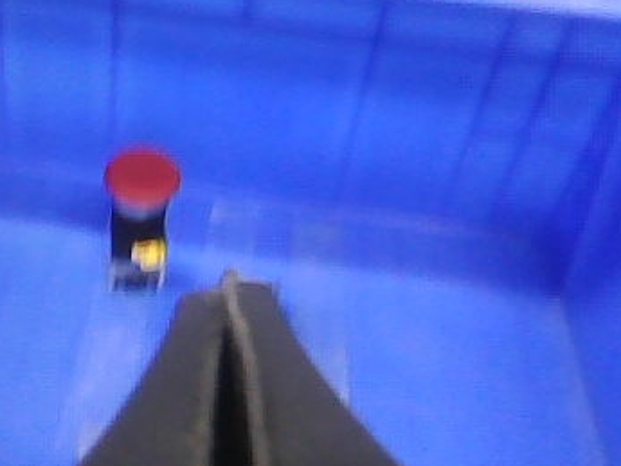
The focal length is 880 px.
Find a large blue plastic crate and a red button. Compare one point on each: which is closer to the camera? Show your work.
Large blue plastic crate: pixel (515, 218), depth: about 51.4 cm
Red button: pixel (144, 177), depth: about 43.9 cm
Comparison: 43.9 < 51.4
Answer: red button
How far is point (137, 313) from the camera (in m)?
0.464
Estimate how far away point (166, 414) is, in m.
0.083
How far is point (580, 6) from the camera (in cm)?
43.6
